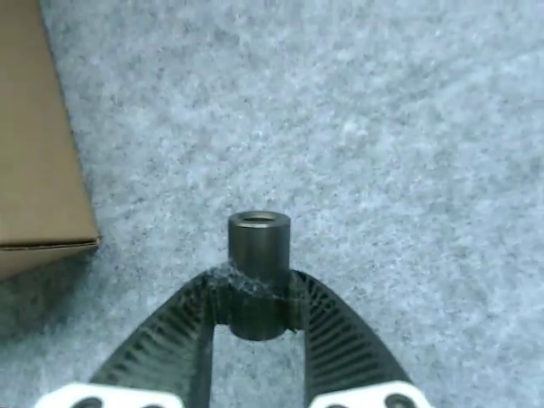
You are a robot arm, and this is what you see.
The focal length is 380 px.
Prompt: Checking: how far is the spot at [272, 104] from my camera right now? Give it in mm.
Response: roughly 154 mm

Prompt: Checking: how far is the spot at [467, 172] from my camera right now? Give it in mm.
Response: roughly 137 mm

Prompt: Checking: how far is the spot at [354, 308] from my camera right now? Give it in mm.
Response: roughly 143 mm

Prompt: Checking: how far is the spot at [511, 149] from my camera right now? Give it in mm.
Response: roughly 135 mm

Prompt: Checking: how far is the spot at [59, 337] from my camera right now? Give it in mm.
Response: roughly 169 mm

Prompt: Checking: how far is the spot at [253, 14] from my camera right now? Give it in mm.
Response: roughly 157 mm

